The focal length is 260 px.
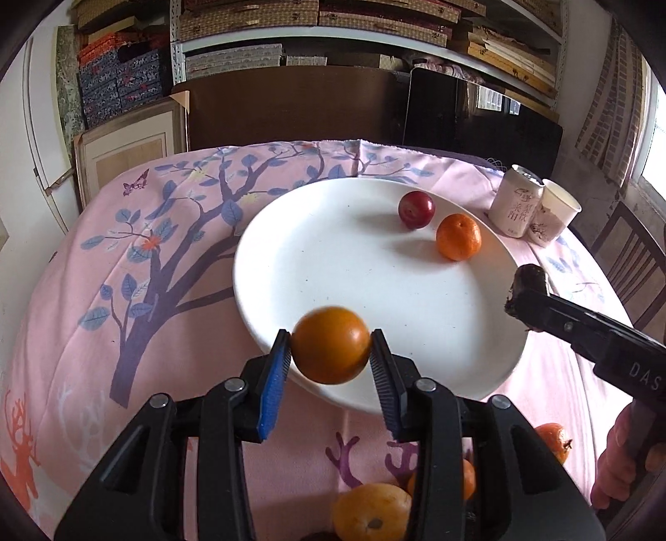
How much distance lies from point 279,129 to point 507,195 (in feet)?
2.89

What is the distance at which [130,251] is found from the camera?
229mm

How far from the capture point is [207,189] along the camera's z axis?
0.31 metres

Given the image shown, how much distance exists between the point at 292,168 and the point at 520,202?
0.32m

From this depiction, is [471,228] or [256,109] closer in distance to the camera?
[471,228]

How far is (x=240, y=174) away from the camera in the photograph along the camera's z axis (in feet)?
1.12

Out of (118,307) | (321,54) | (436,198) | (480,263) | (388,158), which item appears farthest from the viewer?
(321,54)

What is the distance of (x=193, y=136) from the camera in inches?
32.21

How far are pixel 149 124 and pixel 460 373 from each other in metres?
1.19

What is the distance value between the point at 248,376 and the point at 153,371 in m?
0.12

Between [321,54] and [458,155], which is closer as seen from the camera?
[458,155]

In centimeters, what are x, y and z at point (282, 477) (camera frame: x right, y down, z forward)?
(-2.8, 12.2, 11.5)

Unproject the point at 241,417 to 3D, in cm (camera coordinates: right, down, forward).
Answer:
(-2.7, 4.5, 6.7)

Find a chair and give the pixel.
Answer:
(633, 258)

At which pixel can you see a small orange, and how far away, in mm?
[458,237], 221 mm

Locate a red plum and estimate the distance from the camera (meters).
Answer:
(416, 209), 0.247 meters

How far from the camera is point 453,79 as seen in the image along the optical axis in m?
0.70

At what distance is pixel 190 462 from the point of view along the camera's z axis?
0.11 meters

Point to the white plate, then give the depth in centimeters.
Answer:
(316, 258), 23.1 centimeters

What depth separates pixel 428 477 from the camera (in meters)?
0.04

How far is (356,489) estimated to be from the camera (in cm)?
9.8
